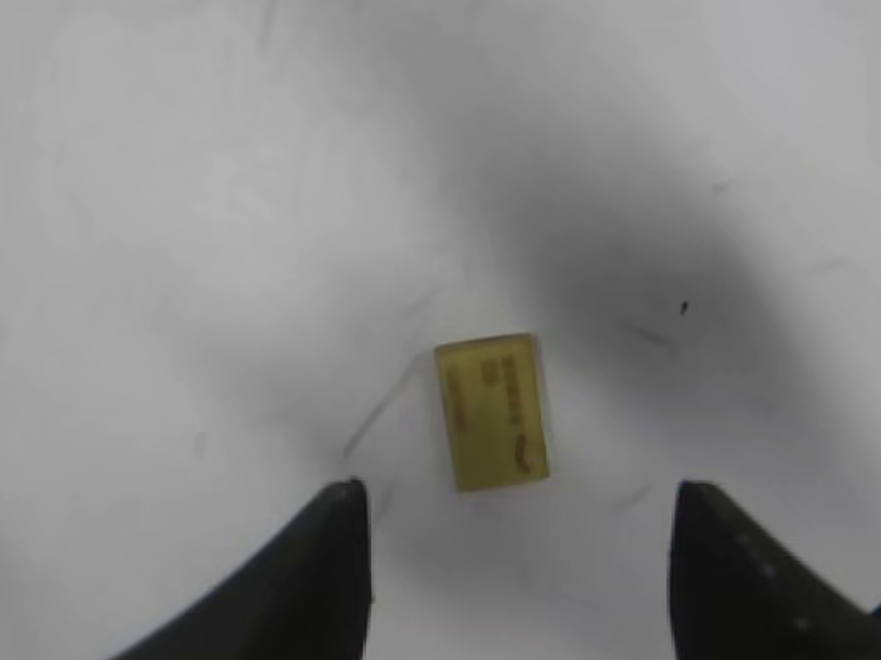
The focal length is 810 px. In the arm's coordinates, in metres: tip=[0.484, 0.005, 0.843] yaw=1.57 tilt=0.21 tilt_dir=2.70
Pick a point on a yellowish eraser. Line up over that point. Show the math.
Yellowish eraser: pixel (489, 377)
Spot straight below the gripper: (488, 407)
Error right in the picture ≈ 0.000 m
Error up in the picture ≈ 0.007 m
Picture right, in the arm's axes = (cos(yaw), sin(yaw)) = (cos(1.57), sin(1.57)) = (0.001, 1.000)
Picture up, in the arm's axes = (-sin(yaw), cos(yaw)) = (-1.000, 0.001)
Move = error right × picture right + error up × picture up = 0.000 × (0.001, 1.000) + 0.007 × (-1.000, 0.001) = (-0.007, 0.000) m
Goal = tip + move = (0.484, 0.005) + (-0.007, 0.000) = (0.477, 0.005) m
Distance to move = √((-0.007)² + 0.000²) = 0.007 m
Lined up to begin with (within 0.02 m)? 0.007 < 0.02, so yes
